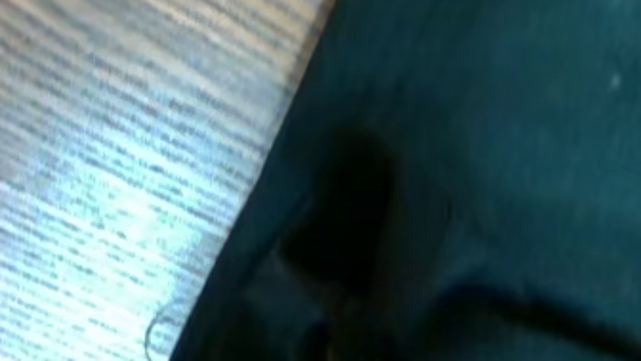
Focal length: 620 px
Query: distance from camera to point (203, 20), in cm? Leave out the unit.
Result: 11
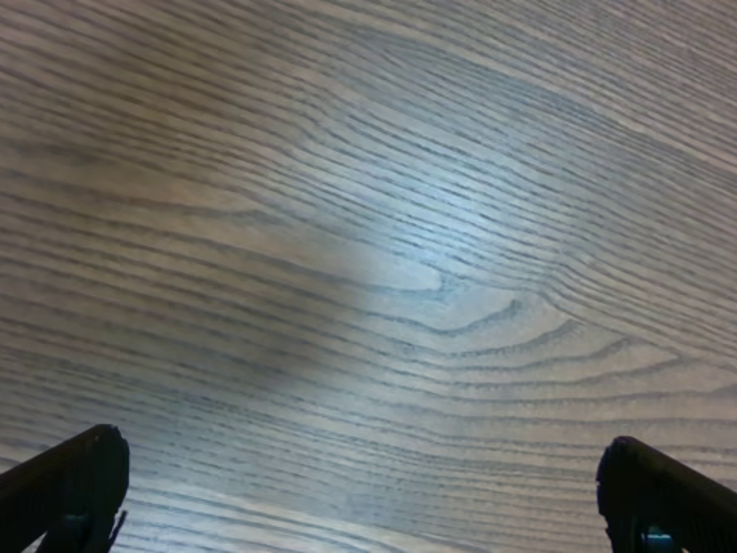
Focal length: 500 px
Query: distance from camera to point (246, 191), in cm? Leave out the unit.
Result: 20
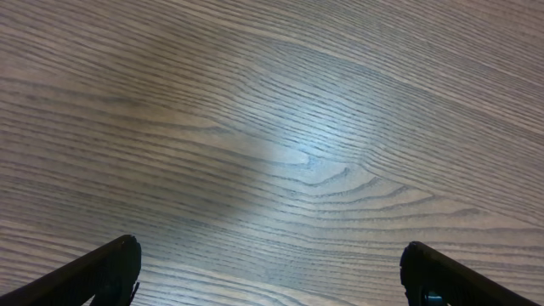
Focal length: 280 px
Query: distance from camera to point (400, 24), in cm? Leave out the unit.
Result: 24
